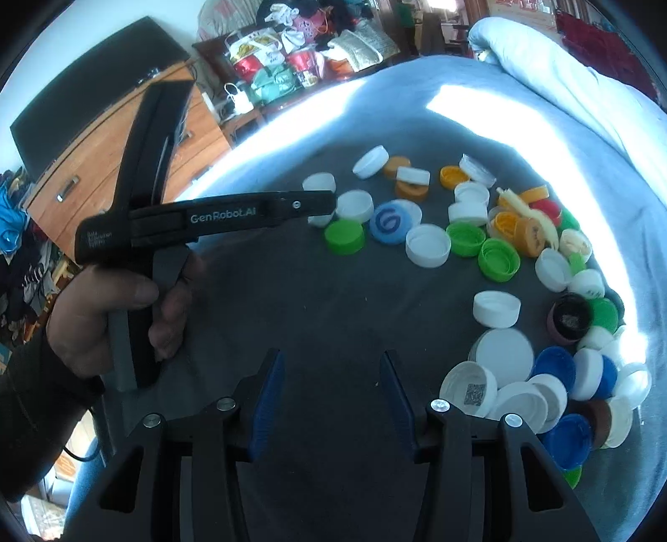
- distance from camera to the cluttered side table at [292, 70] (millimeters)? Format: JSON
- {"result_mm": 1007}
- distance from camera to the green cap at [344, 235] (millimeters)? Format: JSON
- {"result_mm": 187}
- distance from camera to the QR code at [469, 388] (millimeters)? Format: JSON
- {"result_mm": 97}
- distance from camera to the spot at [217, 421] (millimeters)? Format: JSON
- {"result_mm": 59}
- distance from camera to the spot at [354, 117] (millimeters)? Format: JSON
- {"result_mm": 360}
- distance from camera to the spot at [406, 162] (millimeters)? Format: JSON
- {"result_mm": 230}
